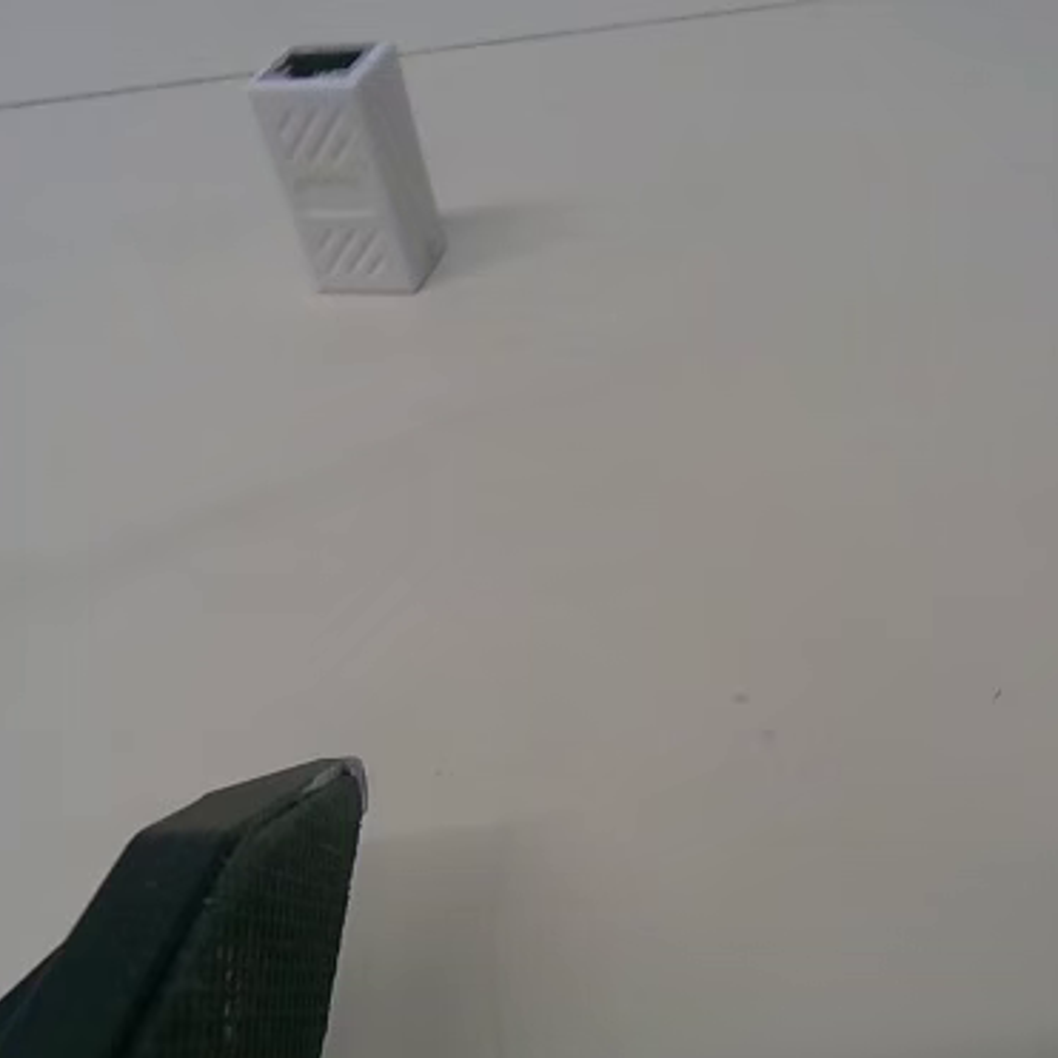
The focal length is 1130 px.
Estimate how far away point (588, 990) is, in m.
0.101
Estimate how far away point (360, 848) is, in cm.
11.3
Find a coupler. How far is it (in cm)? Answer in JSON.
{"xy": [346, 175], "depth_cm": 17.5}
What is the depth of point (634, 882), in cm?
10.7
